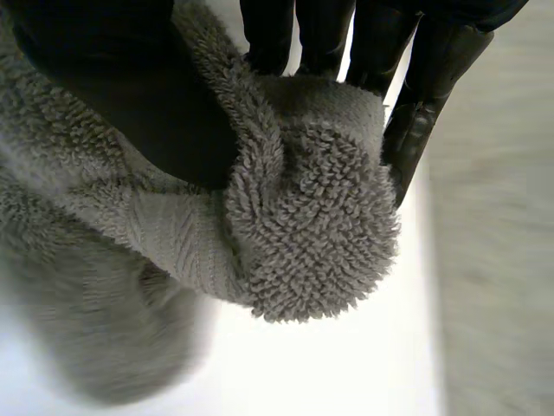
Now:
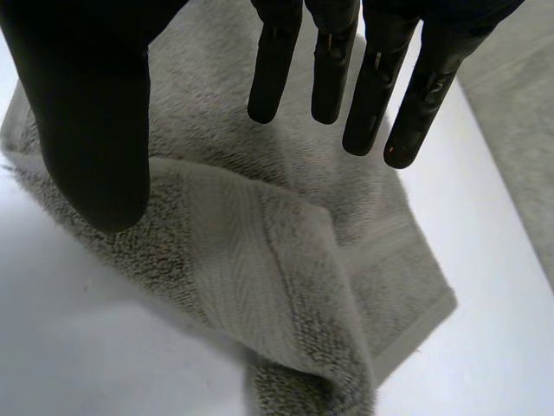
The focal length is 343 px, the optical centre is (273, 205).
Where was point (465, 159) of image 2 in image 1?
[408, 241]
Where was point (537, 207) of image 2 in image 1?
[455, 296]
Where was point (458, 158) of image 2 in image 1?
[401, 241]
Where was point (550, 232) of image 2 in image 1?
[459, 321]
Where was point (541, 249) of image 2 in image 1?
[447, 332]
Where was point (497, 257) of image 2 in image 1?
[406, 342]
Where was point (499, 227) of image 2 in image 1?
[417, 311]
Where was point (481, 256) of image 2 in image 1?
[392, 343]
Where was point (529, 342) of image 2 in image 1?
out of view
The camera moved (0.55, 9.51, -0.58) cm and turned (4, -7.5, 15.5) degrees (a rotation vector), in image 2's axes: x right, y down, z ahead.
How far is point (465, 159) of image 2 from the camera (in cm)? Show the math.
Same point in image 1: (408, 241)
Lens distortion: small
Without the rotation = (408, 241) rotated by (-4, 7.5, -15.5) degrees = (472, 222)
Shift in y = 222 - 159 = 63 px
Pixels from centre = 222 - 205 = 17 px
Depth = (focal length · move down - pixels from centre · move ahead) / shift = (343 · 9.51 - 17 · (-0.58)) / 63 = (3261.93 - (-9.86)) / 63 = 3271.79 / 63 = 51.9 cm
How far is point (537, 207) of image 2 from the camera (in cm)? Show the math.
Same point in image 1: (455, 296)
Lens distortion: small
Without the rotation = (455, 296) rotated by (-4, 7.5, -15.5) degrees = (544, 267)
Shift in y = 267 - 207 = 60 px
Pixels from centre = 267 - 205 = 62 px
Depth = (focal length · move down - pixels from centre · move ahead) / shift = (343 · 9.51 - 62 · (-0.58)) / 60 = (3261.93 - (-35.96)) / 60 = 3297.89 / 60 = 55.0 cm
